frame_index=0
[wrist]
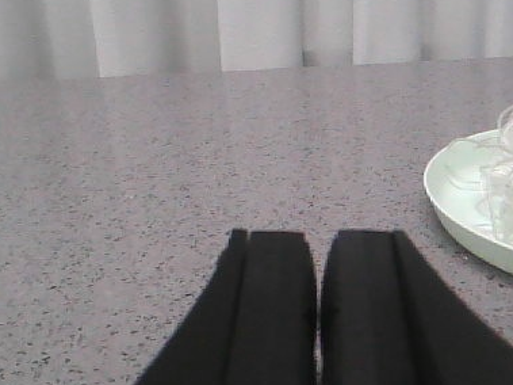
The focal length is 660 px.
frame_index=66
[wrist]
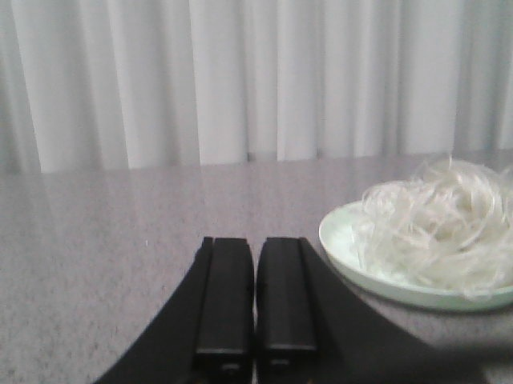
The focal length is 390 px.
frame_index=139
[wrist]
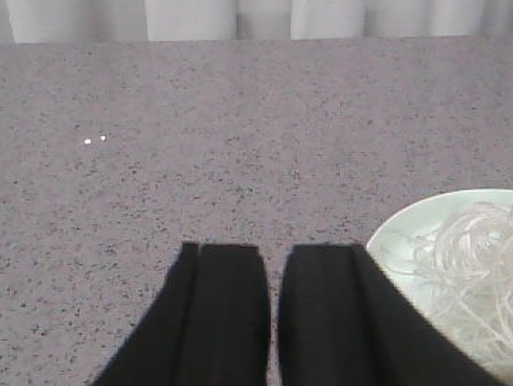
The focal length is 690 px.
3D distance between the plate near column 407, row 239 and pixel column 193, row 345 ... 0.353 m
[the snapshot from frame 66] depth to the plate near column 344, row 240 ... 0.385 m
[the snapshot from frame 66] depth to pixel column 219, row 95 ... 0.719 m
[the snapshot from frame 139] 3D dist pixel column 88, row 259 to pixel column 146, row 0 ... 0.343 m
